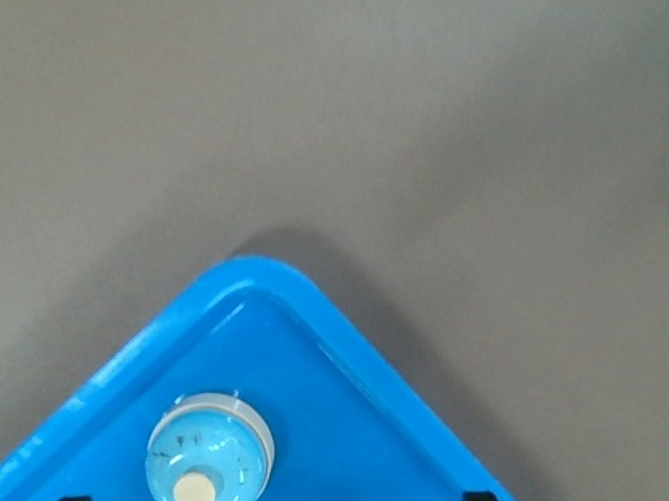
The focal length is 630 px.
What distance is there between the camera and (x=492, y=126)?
297 mm

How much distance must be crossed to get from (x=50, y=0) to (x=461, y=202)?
21.8 centimetres

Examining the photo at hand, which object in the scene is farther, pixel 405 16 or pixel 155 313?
pixel 155 313

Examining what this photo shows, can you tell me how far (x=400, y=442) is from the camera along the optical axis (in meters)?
0.320

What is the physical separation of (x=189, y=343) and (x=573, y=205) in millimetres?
199

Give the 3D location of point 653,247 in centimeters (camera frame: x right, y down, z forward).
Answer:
(15.3, -0.1, 30.3)

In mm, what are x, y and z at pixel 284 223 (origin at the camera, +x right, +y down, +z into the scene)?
(-25, -13, 307)

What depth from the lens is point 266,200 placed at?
0.306 m

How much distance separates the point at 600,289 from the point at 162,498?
234 mm

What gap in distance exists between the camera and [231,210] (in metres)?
0.307

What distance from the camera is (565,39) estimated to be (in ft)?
0.951

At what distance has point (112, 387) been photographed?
287mm

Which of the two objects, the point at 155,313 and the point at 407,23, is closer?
the point at 407,23

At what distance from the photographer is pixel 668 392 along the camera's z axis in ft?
1.028

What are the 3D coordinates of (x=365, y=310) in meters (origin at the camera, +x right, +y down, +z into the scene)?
(0.015, 0.030, 0.313)

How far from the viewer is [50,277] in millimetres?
315

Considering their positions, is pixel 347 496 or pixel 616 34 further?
pixel 347 496

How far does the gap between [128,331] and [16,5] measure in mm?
166

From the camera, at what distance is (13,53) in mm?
300

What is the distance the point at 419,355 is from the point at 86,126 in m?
0.200

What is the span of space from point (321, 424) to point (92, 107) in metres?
0.196
